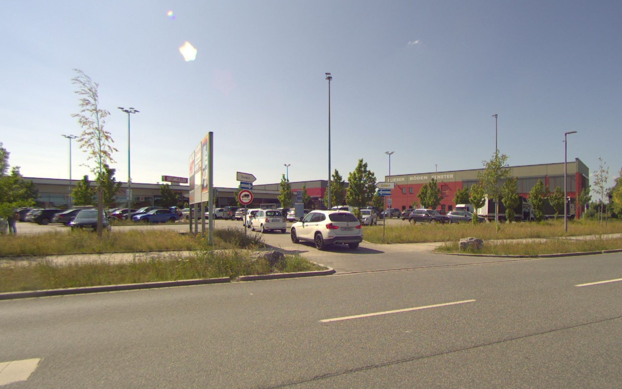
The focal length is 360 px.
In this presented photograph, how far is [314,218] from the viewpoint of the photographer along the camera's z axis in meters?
15.2

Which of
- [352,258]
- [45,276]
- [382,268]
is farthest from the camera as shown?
[352,258]

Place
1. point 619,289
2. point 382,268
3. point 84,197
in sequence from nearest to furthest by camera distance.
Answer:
point 619,289 → point 382,268 → point 84,197

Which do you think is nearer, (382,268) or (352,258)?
(382,268)

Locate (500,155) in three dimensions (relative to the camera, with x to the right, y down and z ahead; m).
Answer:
(12.76, -2.55, 23.71)

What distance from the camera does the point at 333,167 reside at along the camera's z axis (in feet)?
140

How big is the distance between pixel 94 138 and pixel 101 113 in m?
1.02

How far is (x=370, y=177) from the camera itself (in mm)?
25773

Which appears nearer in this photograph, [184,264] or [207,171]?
[184,264]

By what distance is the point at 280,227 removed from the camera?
2372 cm

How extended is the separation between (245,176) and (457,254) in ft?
28.9

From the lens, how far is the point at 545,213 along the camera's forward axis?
49.9 metres

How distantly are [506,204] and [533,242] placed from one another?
23.6m

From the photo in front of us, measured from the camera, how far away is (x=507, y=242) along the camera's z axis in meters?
15.6

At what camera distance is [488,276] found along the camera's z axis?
8315 mm

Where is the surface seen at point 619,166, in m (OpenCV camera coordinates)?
(37.98, -3.28, 42.66)

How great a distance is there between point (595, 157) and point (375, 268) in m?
36.5

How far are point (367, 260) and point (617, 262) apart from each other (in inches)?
302

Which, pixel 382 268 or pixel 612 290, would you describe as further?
pixel 382 268

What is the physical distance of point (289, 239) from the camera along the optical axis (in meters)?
17.1

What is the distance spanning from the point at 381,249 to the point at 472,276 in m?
5.57

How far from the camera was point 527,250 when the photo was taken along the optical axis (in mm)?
13139

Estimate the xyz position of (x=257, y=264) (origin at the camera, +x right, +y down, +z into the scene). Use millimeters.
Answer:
(-1311, 1663, 8863)
